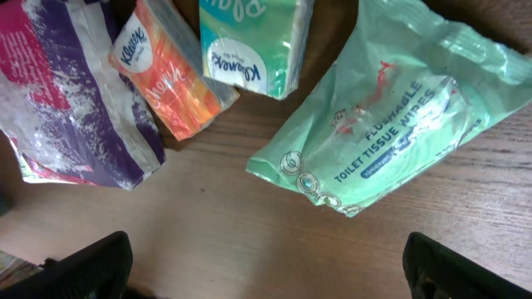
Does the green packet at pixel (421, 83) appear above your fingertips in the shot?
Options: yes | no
yes
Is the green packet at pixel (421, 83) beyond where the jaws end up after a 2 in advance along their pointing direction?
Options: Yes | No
No
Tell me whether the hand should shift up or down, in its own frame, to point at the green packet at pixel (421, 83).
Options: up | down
up
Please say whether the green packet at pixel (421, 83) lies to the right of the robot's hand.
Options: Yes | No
Yes
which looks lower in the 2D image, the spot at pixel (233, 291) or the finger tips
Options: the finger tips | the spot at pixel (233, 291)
the spot at pixel (233, 291)
